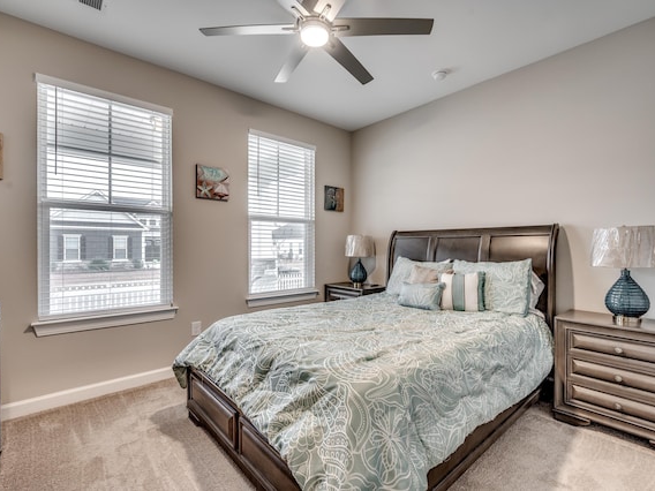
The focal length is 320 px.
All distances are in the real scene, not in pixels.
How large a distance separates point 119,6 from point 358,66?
1.67 m

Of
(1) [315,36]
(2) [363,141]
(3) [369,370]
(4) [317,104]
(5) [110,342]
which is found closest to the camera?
(3) [369,370]

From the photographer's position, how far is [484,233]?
3069 millimetres

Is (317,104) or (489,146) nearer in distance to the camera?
(489,146)

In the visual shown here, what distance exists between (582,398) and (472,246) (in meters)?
1.45

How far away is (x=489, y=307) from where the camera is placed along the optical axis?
2.52m

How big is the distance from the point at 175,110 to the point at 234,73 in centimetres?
65

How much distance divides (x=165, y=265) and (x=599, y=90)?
12.9 ft

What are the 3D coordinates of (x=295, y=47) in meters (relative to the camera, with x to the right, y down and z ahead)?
(-0.21, -1.30, 2.13)

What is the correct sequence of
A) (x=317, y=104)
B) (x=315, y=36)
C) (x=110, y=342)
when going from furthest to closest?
1. (x=317, y=104)
2. (x=110, y=342)
3. (x=315, y=36)

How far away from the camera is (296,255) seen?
13.2 ft

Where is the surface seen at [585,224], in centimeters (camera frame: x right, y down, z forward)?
(208, -17, 256)

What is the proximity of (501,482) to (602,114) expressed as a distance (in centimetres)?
271

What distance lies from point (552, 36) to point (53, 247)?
416 cm

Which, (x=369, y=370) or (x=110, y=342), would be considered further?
(x=110, y=342)

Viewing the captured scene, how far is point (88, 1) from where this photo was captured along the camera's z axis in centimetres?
218

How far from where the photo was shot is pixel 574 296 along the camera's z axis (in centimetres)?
261

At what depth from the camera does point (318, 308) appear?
8.71ft

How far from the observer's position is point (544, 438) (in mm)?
2041

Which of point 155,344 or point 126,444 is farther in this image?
point 155,344

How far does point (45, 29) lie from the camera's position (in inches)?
97.3

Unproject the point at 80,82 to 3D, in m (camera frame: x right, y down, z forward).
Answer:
(-1.94, -1.28, 2.60)

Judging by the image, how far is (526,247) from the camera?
2772 millimetres
